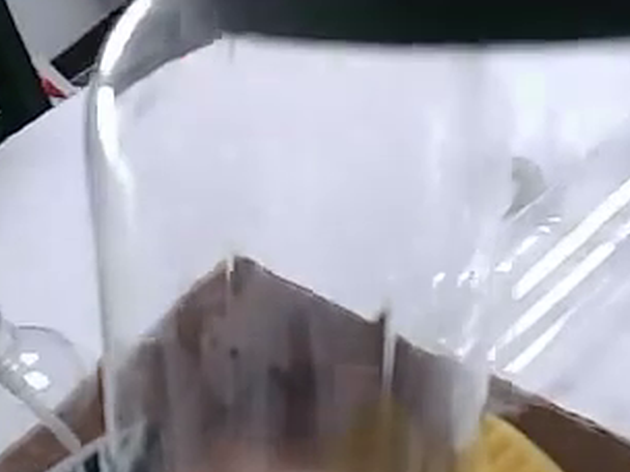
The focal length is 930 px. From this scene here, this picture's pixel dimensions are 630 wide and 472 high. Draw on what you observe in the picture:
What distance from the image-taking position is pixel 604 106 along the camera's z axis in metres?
0.387

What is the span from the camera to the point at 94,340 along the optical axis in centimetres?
37.0

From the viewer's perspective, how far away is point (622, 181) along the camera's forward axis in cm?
34.7

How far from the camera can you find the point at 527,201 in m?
0.354

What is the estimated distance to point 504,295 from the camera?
0.318 m

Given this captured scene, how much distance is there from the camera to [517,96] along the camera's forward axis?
414 mm

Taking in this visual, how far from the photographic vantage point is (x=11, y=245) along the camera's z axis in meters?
0.451

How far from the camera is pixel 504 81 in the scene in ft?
1.398
